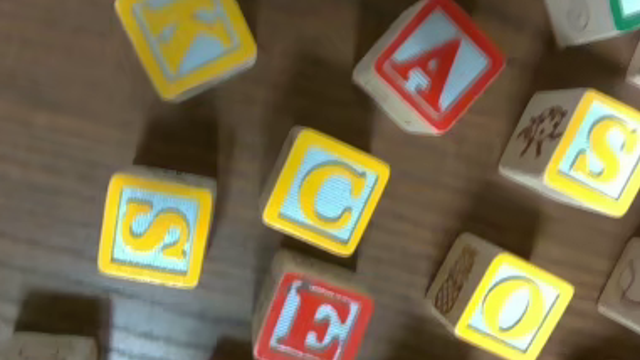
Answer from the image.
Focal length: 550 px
the yellow-framed cube at (160, 201) width: 30 millimetres
viewer distance to the yellow-framed cube at (160, 201): 157 millimetres
the yellow cube at (178, 12) depth (from camera): 146 millimetres
